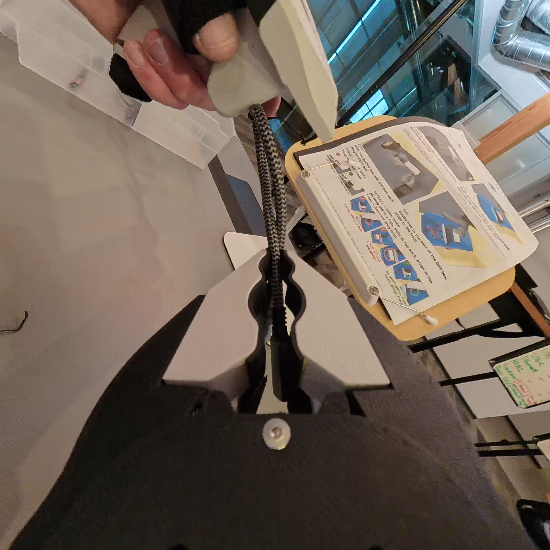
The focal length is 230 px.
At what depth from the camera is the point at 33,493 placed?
0.154 m

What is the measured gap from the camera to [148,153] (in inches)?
15.54

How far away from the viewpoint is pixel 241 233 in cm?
45.8

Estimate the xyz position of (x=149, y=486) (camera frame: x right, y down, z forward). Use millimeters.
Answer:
(-23, 39, 42)

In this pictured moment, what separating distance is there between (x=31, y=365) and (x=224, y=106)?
0.239 meters

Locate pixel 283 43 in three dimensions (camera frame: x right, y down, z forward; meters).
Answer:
(0.003, -0.098, 0.098)

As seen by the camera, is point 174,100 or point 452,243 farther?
point 452,243

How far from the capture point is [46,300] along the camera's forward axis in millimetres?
208

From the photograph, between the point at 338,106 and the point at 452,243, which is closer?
the point at 452,243

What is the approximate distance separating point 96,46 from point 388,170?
1.430 feet

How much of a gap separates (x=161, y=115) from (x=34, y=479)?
1.511ft

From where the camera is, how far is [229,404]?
58mm

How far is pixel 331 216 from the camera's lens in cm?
31.3

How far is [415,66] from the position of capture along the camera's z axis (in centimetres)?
363.2

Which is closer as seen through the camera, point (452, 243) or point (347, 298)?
point (347, 298)

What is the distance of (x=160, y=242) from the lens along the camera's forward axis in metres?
0.322

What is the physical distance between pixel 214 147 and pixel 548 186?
4509 millimetres
